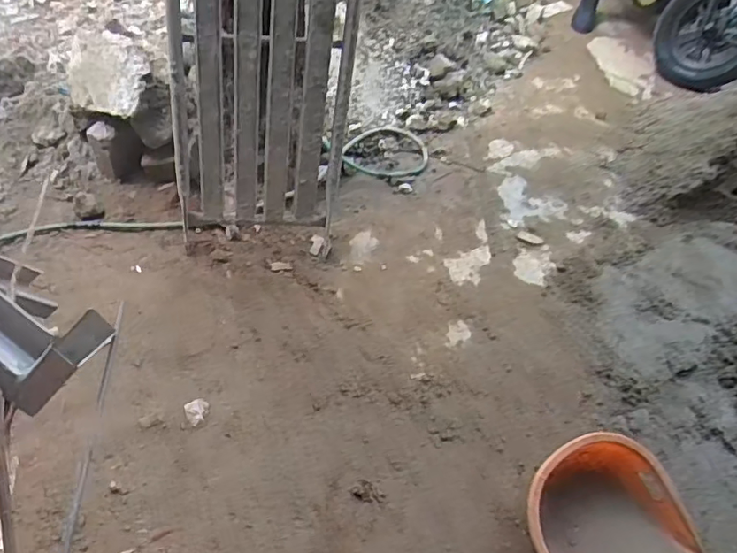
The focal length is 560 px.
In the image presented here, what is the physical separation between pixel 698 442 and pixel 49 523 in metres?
1.814

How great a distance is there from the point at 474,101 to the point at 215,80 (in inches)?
60.65

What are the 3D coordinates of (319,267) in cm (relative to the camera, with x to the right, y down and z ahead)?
(-18.0, -2.9, 201.3)

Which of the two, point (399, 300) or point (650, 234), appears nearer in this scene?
point (399, 300)

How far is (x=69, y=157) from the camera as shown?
2.060 metres

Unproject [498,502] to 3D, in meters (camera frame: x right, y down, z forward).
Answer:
(0.346, 0.612, 1.528)

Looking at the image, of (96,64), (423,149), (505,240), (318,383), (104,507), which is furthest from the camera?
(423,149)

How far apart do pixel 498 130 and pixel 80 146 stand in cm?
178.0

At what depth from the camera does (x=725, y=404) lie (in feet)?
5.954

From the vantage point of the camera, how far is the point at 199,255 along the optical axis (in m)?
1.905

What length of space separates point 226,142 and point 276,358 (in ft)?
2.379

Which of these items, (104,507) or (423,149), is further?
(423,149)

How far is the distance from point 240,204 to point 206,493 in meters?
0.943

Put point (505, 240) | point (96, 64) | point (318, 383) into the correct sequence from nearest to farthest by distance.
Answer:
1. point (318, 383)
2. point (96, 64)
3. point (505, 240)

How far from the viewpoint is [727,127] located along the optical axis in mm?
2549

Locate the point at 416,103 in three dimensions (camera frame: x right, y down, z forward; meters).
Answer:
(0.192, -0.752, 2.645)

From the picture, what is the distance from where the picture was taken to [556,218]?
2.301 m

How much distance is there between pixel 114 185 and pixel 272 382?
1.035m

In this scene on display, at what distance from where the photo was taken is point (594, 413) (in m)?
1.789

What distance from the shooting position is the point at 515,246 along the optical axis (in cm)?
222.0

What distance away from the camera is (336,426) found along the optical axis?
63.46 inches

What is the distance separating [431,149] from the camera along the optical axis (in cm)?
253.3

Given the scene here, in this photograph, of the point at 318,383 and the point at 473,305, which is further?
the point at 473,305
